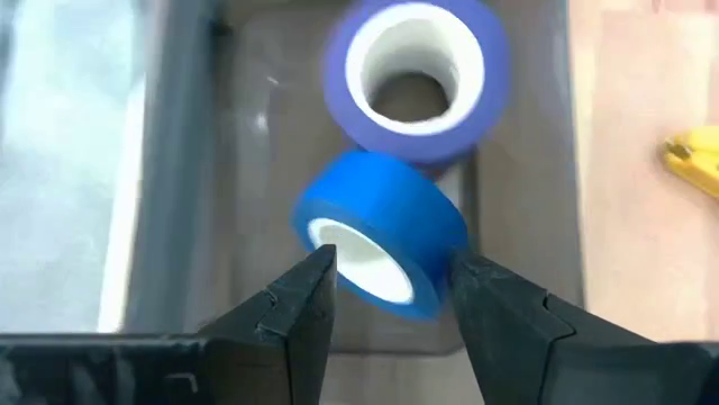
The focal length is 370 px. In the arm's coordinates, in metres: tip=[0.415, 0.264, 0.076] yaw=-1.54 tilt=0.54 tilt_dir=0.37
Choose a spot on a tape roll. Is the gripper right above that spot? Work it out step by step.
Tape roll: pixel (373, 209)
Going straight down, the gripper lands at: (395, 269)
Offset right in the picture ≈ -0.005 m
Offset up in the picture ≈ 0.016 m
Picture right, in the arm's axes = (cos(yaw), sin(yaw)) = (cos(-1.54), sin(-1.54)) = (0.031, -1.000)
Picture up, in the arm's axes = (-sin(yaw), cos(yaw)) = (1.000, 0.031)
Move = offset right × picture right + offset up × picture up = -0.005 × (0.031, -1.000) + 0.016 × (1.000, 0.031) = (0.016, 0.005) m
Target = tip + move = (0.415, 0.264) + (0.016, 0.005) = (0.431, 0.269) m
Distance to move = √(0.016² + 0.005²) = 0.017 m
Lined up (within 0.02 m)? 0.017 < 0.02, so yes
